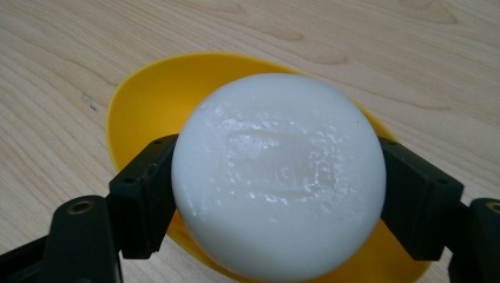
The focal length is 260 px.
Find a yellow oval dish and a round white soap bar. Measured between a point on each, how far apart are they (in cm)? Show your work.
Yellow oval dish: at (157, 98), depth ≈ 11.5 cm
Round white soap bar: at (278, 168), depth ≈ 6.8 cm
Difference in the image plane ≈ 5.6 cm
Depth difference = 11.5 - 6.8 = 4.7 cm
Straight-line distance = √(difference in the image plane² + depth difference²) = √(5.6² + 4.7²) = 7.3 cm
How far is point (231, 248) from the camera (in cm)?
6.5
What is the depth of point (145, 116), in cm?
11.3
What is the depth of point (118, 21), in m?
0.189
